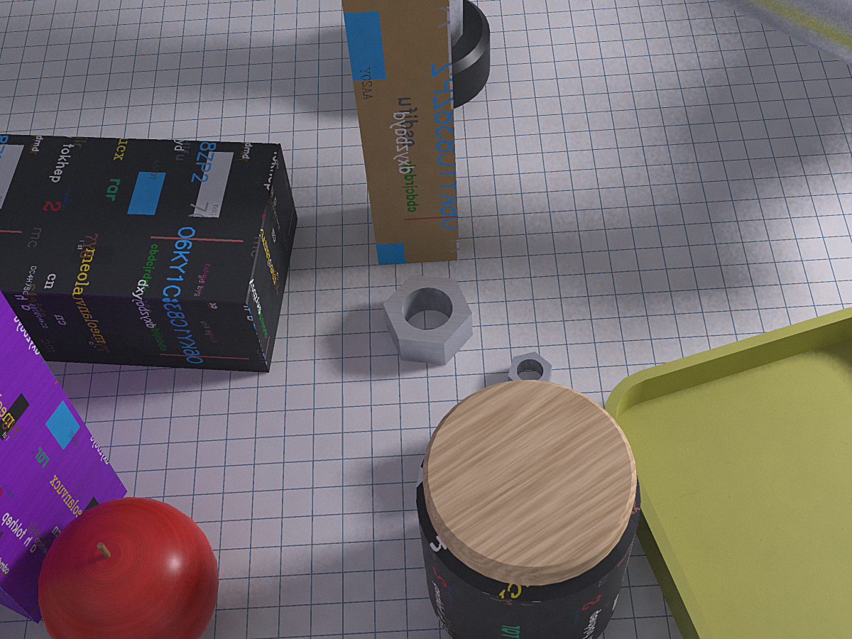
Operator: quick q: the nut at (424, 299) farther from cam than the jar at (527, 513)? Answer yes or no.
Robot: Yes.
Operator: The surface at (422, 585) and the nut at (424, 299): distance? No need to be exact.
Robot: 0.15 meters.
Operator: Verify: the surface at (157, 551) has smaller depth from the camera than the surface at (423, 447). Answer yes or no.
Robot: Yes.
